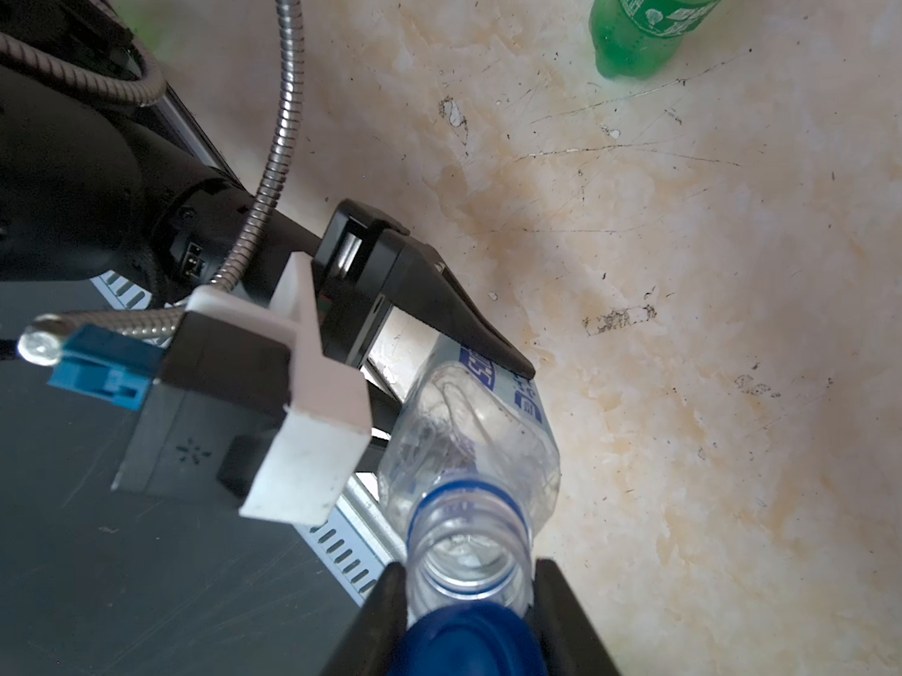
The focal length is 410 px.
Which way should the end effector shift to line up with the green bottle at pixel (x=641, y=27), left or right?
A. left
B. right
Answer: B
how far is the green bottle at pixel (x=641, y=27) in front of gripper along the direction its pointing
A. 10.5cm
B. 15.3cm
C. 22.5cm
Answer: C
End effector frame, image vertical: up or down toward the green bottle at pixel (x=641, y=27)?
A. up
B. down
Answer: A
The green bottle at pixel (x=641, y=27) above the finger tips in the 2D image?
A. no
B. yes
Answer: B
